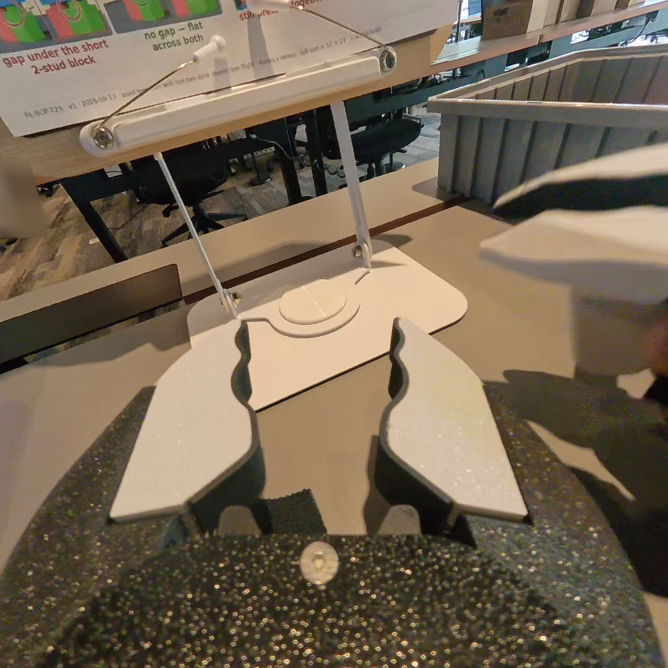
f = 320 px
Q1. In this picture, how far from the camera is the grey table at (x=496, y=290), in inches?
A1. Estimated at 10.8 in.

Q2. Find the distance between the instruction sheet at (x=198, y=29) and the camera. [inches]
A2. Its depth is about 7.7 in.

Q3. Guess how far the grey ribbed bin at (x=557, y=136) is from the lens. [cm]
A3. 30.2 cm, roughly.

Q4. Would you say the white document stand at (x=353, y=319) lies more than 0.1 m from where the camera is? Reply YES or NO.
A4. YES

